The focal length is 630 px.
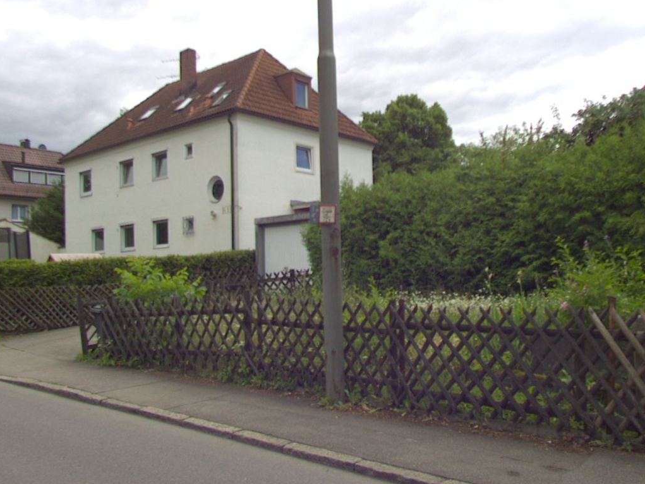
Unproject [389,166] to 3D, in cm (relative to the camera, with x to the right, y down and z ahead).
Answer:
(133, -144, 1246)

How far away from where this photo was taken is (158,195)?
87.6 feet

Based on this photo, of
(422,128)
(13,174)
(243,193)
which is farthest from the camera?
(422,128)

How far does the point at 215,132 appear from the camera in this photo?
959 inches

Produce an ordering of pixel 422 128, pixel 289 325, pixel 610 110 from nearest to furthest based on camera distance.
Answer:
pixel 289 325 → pixel 610 110 → pixel 422 128

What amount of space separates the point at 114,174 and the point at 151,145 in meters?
3.06

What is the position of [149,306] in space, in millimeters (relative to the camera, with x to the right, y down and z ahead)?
(-2633, 962, 9580)

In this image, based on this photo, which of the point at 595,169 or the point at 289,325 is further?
the point at 595,169

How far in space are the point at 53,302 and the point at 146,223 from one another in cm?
1234

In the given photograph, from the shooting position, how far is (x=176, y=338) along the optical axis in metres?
8.88

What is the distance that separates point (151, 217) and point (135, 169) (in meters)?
2.47

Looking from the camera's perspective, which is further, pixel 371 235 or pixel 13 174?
pixel 13 174

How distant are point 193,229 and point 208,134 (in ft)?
12.0

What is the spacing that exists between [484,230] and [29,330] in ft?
35.0

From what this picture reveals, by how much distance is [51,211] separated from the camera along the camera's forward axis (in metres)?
35.5

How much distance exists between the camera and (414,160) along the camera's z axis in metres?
49.6

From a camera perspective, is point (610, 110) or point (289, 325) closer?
point (289, 325)

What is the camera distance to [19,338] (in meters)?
14.3

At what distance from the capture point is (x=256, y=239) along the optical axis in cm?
2042

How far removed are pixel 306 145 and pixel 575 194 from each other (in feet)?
58.7

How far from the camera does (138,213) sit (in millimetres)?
27668

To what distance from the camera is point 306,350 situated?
7.11 metres

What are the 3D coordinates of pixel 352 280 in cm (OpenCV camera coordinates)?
(56, 69, 1163)
